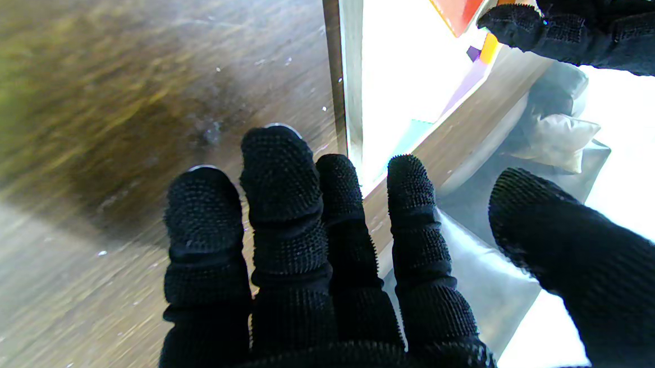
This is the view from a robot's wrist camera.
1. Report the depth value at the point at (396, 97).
15.8 cm
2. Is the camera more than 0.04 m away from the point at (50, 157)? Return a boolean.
true
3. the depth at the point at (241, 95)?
9.5 cm
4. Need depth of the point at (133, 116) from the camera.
7.5 cm
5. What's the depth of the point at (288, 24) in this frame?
9.1 cm
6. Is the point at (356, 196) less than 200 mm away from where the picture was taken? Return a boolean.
true
